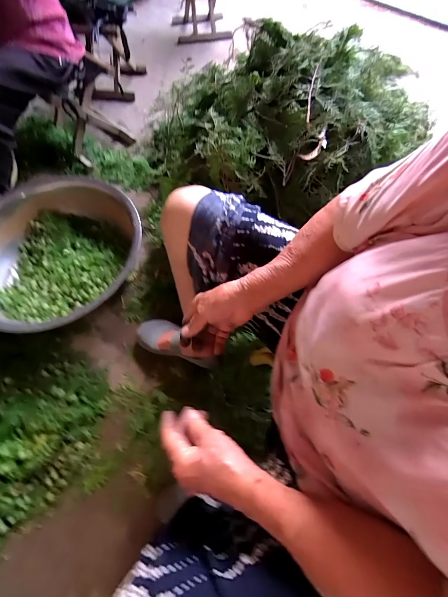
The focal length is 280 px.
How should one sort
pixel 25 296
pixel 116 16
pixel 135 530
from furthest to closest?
pixel 116 16 > pixel 25 296 > pixel 135 530

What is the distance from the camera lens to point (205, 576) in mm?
300

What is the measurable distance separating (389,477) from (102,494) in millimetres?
632

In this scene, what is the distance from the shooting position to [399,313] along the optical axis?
215mm

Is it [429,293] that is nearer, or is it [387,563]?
[429,293]

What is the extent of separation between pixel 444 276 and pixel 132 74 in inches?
57.93

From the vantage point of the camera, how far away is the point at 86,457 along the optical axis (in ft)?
2.18

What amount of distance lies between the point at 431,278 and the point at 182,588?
1.150 feet

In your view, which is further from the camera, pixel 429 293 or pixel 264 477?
pixel 264 477

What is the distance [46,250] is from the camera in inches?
31.83

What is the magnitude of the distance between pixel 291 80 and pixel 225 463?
2.454 ft

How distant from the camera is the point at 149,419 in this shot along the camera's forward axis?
2.277 feet

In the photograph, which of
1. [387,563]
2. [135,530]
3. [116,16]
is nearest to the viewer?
[387,563]

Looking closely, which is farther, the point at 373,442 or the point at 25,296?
the point at 25,296

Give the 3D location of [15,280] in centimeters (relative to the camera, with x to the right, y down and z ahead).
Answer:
(-59.0, -6.2, 79.1)

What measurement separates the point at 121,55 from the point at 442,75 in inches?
53.95

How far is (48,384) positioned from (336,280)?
2.354 ft

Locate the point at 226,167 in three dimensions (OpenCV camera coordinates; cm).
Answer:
(0.4, -29.4, 59.2)

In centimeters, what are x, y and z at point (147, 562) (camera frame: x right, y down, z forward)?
(-8.1, 27.2, 32.9)

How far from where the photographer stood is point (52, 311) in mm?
712

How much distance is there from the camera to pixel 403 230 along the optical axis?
0.25 metres

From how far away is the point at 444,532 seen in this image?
19.2 cm

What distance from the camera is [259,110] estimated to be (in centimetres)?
60.9
